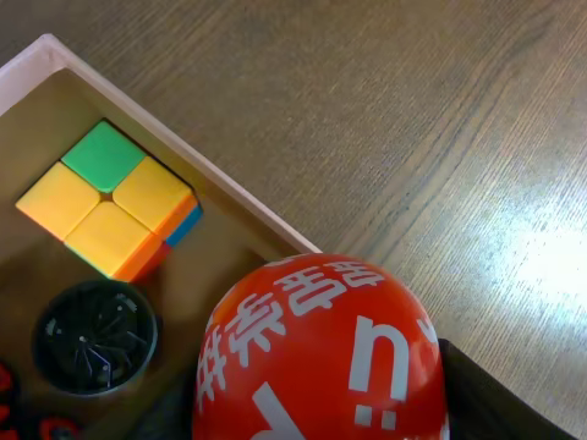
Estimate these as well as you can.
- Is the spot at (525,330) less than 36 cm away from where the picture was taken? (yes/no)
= Yes
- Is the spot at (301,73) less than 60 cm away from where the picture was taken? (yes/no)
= Yes
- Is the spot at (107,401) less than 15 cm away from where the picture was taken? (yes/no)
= No
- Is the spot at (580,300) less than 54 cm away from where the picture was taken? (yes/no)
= Yes
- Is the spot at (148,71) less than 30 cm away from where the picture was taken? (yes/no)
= Yes
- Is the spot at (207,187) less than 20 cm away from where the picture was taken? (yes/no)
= Yes
